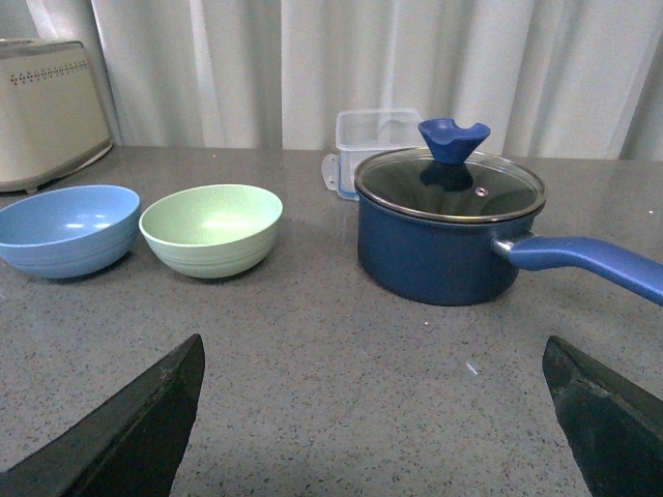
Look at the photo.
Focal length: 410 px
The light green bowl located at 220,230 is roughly 12 cm across.
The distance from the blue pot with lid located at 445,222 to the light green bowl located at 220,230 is 25 cm.
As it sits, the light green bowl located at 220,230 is 6 cm tall.
